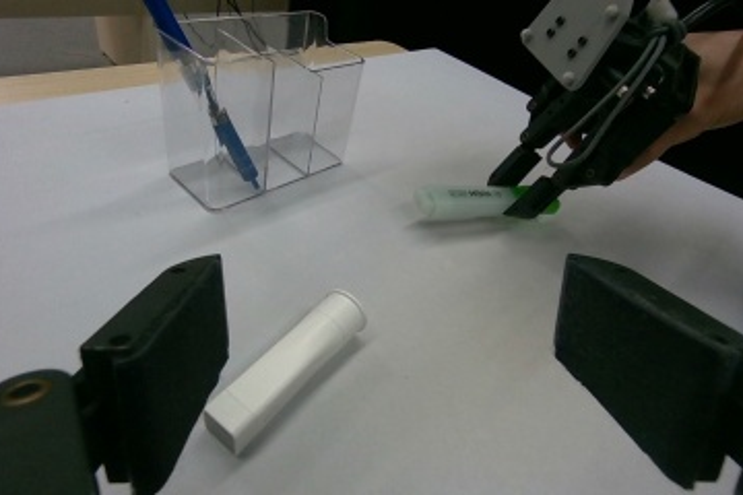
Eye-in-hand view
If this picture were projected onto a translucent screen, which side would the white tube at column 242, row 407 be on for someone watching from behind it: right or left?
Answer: right
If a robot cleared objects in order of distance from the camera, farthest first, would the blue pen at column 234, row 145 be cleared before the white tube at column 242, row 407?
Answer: yes
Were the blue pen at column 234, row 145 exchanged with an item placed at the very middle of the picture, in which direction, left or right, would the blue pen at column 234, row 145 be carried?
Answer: right
